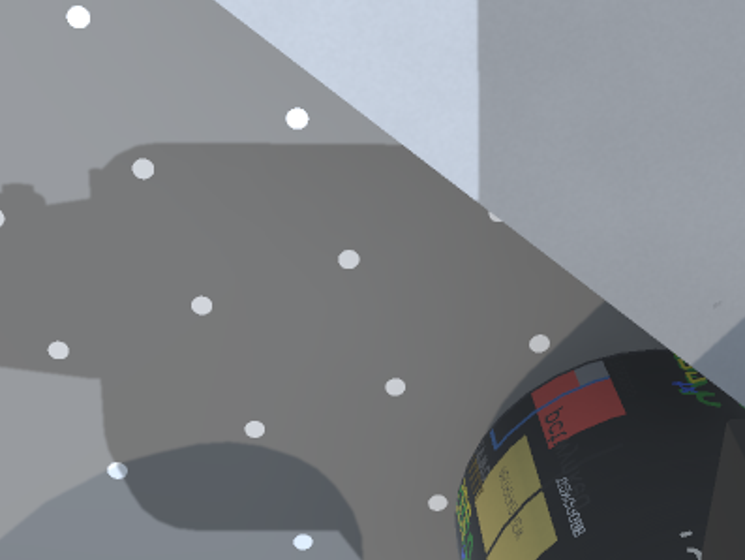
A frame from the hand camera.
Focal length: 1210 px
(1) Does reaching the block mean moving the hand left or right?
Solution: right
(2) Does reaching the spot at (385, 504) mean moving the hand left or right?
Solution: right
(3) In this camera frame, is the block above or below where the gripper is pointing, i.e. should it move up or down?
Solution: up
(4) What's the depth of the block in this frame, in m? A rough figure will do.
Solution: 0.15
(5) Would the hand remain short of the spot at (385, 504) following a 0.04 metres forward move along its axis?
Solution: Yes
